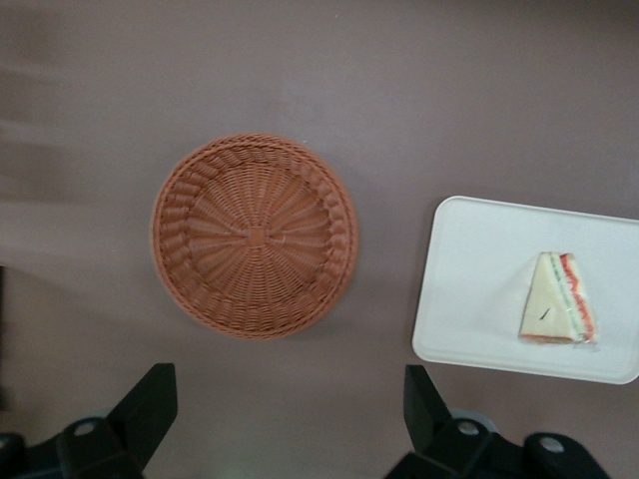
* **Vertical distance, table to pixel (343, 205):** 5.8 cm
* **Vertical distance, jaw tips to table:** 44.1 cm
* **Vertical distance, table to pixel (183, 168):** 5.6 cm
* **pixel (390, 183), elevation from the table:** 0.0 cm
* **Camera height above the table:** 59.5 cm
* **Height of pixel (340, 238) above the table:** 3.7 cm
